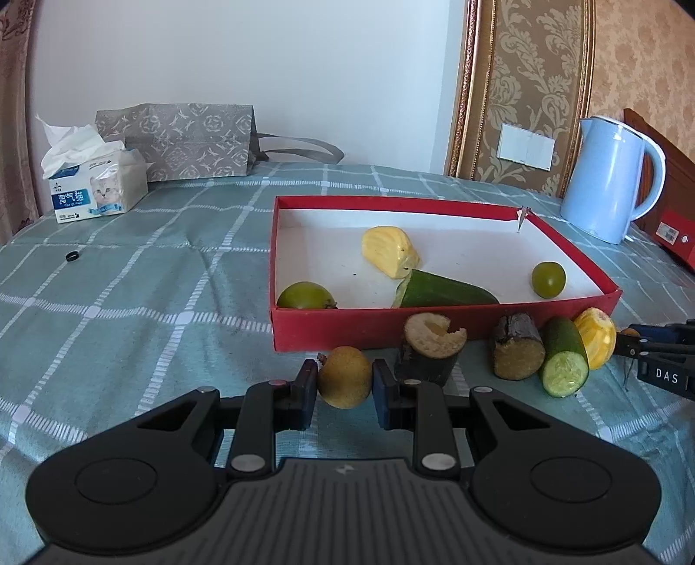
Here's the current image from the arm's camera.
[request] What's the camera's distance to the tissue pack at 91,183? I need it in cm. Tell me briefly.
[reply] Depth: 31.5 cm.
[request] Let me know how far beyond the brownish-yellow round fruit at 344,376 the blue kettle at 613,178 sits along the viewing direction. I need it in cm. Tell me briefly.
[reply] Something like 29.0 cm.
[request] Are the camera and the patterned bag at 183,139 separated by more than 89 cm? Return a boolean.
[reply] false
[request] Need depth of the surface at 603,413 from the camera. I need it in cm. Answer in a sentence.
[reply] The surface at 603,413 sits about 15.8 cm away.
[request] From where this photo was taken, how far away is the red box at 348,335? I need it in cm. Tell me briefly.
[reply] Somewhere near 18.8 cm.
